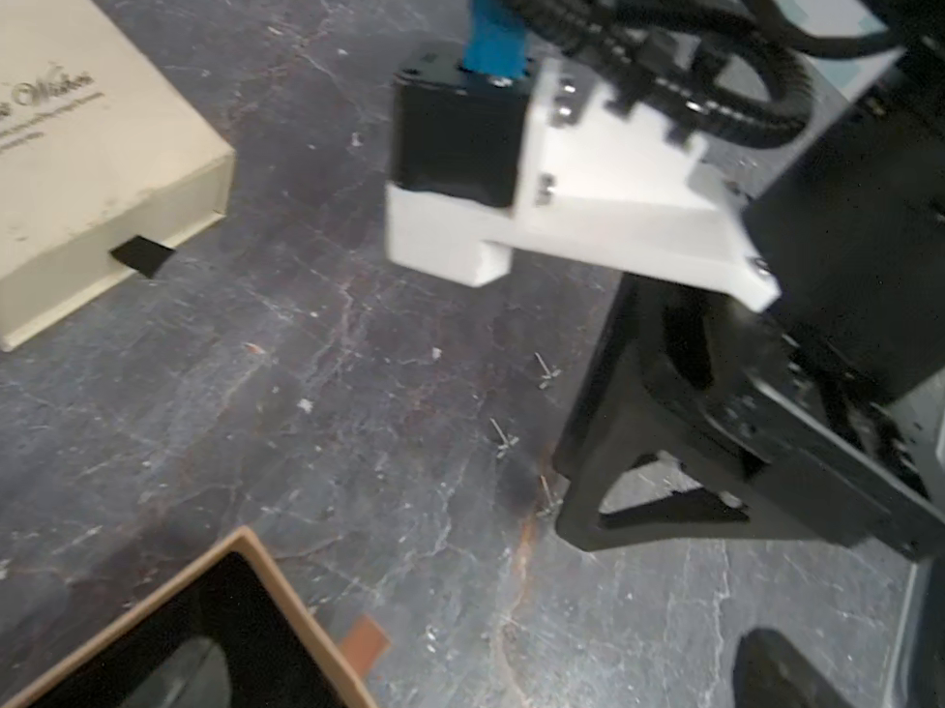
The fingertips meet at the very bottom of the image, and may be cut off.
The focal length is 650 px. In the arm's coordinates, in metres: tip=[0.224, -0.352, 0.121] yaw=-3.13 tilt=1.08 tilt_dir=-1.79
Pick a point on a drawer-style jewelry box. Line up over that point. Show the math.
Drawer-style jewelry box: at (315, 651)
Going straight down, the gripper lands at: (344, 707)
Error right in the picture ≈ -0.009 m
Error up in the picture ≈ 0.012 m
Picture right, in the arm's axes = (cos(yaw), sin(yaw)) = (cos(-3.13), sin(-3.13)) = (-1.000, -0.012)
Picture up, in the arm's axes = (-sin(yaw), cos(yaw)) = (0.012, -1.000)
Move = error right × picture right + error up × picture up = -0.009 × (-1.000, -0.012) + 0.012 × (0.012, -1.000) = (0.009, -0.012) m
Goal = tip + move = (0.224, -0.352) + (0.009, -0.012) = (0.233, -0.364) m
Distance to move = √(0.009² + (-0.012)²) = 0.015 m
Already lined up (within 0.02 m)? 0.015 < 0.02, so yes
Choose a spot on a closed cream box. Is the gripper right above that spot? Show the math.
Closed cream box: at (14, 151)
Going straight down, the gripper lands at: (344, 707)
Error right in the picture ≈ -0.108 m
Error up in the picture ≈ 0.121 m
Picture right, in the arm's axes = (cos(yaw), sin(yaw)) = (cos(-3.13), sin(-3.13)) = (-1.000, -0.012)
Picture up, in the arm's axes = (-sin(yaw), cos(yaw)) = (0.012, -1.000)
Move = error right × picture right + error up × picture up = -0.108 × (-1.000, -0.012) + 0.121 × (0.012, -1.000) = (0.109, -0.120) m
Goal = tip + move = (0.224, -0.352) + (0.109, -0.120) = (0.333, -0.472) m
Distance to move = √(0.109² + (-0.120)²) = 0.162 m
Lined up (within 0.02 m)? 0.162 ≥ 0.02, so no
